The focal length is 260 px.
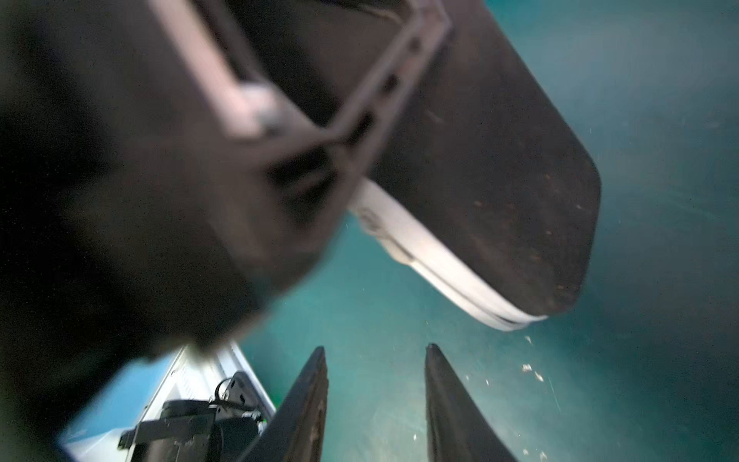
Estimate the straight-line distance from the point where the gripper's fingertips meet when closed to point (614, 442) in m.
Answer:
0.217

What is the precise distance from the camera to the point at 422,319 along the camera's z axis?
0.295 metres

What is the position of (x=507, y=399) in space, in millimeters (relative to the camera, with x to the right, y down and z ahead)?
(122, 142, 225)

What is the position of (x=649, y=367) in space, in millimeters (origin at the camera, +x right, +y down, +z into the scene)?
(207, 98, 189)

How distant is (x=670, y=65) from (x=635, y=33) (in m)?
0.064

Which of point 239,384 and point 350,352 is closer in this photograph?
point 350,352

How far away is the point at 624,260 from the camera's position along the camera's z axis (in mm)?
222

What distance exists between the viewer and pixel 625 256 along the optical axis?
0.223 meters

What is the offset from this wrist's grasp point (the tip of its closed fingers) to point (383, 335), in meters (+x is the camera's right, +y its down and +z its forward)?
(0.019, 0.074, 0.217)

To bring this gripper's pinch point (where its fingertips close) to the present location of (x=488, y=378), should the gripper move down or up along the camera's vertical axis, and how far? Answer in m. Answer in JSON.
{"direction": "down", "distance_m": 0.082}

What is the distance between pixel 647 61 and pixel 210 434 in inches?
23.89

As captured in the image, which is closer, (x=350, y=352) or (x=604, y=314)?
(x=604, y=314)

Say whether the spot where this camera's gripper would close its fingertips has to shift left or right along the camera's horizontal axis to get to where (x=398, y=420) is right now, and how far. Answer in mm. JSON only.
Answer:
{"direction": "right", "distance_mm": 31}

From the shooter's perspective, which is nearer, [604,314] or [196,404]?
[604,314]

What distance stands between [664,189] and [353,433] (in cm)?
37.3

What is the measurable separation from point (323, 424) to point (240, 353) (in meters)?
0.430

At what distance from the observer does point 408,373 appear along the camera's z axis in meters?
0.278

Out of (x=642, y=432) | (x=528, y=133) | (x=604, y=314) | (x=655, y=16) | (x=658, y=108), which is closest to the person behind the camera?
(x=528, y=133)

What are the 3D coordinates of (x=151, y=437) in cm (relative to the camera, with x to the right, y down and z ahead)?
(-20.1, 18.5, 24.0)

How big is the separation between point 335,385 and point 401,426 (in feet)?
0.309

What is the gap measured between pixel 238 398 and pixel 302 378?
1.315 ft

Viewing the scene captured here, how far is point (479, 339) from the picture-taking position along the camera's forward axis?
25.6cm

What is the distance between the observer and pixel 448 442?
0.070 meters

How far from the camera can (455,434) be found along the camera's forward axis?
6.5 cm

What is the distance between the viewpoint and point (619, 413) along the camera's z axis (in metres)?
0.188

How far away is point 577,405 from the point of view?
7.91 inches

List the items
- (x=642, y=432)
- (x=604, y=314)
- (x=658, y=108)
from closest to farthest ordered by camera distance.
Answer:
(x=642, y=432) → (x=604, y=314) → (x=658, y=108)
